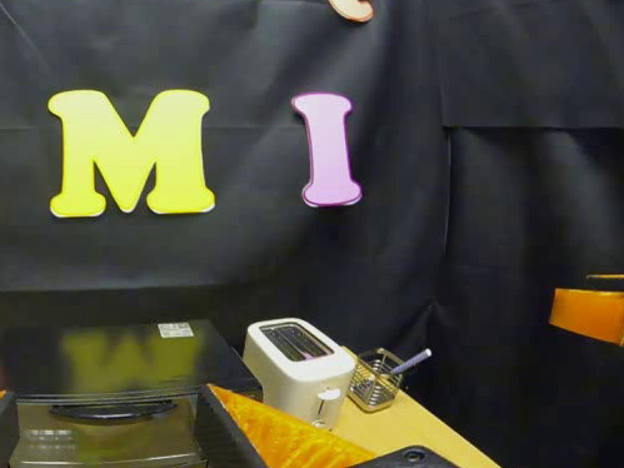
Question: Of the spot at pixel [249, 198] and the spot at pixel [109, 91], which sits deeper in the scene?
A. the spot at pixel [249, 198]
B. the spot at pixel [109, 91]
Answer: A. the spot at pixel [249, 198]

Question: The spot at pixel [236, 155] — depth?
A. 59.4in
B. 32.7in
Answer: B. 32.7in

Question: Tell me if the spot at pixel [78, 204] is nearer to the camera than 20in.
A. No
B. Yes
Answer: A. No

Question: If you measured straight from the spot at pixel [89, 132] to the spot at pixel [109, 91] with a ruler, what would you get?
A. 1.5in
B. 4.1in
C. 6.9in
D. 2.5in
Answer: B. 4.1in

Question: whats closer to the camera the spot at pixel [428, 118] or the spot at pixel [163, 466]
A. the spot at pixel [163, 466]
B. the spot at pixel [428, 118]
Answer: A. the spot at pixel [163, 466]

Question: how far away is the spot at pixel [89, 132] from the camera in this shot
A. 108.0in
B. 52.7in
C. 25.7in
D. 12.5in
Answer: C. 25.7in

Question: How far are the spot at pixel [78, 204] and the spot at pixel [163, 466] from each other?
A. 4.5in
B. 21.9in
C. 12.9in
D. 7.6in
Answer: B. 21.9in

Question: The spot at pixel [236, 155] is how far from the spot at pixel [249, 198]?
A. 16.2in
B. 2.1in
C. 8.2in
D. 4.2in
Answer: D. 4.2in

